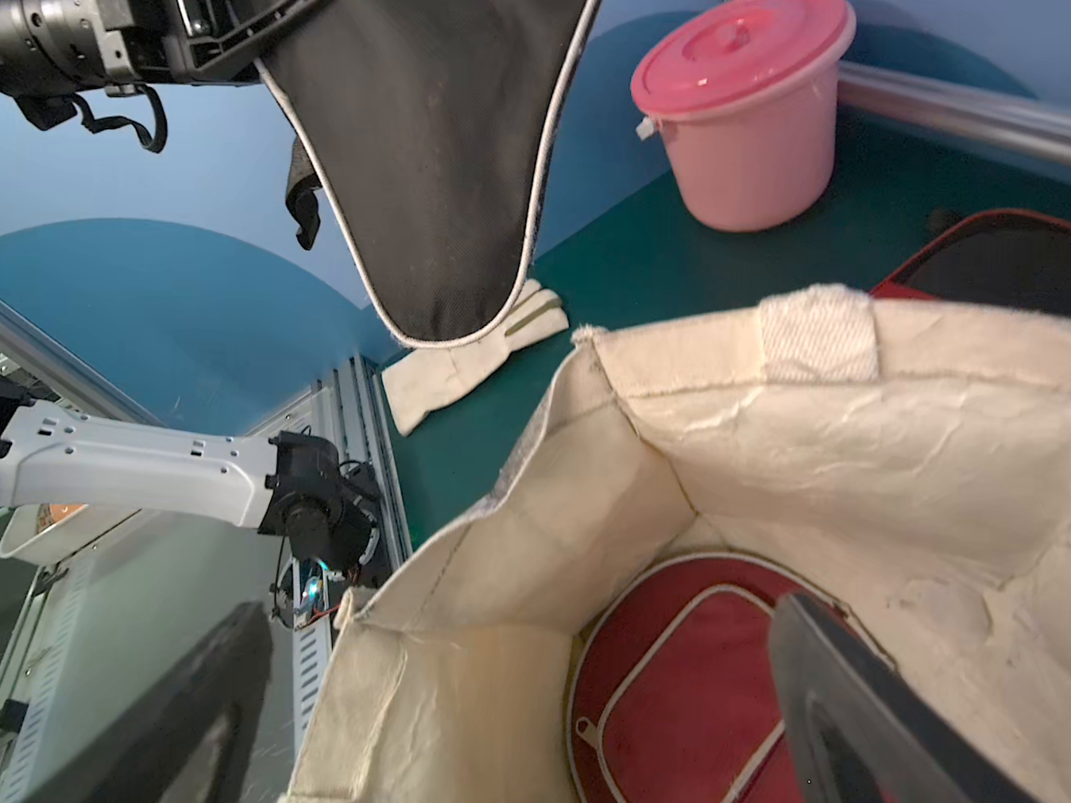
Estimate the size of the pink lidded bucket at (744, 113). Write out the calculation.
Actual span ≈ 24.2 cm
Opposite edges: (707, 11), (822, 192)
Span in pixels = sqrt((822 - 707)^2 + (192 - 11)^2) = 214 px
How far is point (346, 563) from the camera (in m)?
0.547
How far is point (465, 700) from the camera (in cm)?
25.9
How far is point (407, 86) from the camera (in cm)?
24.7
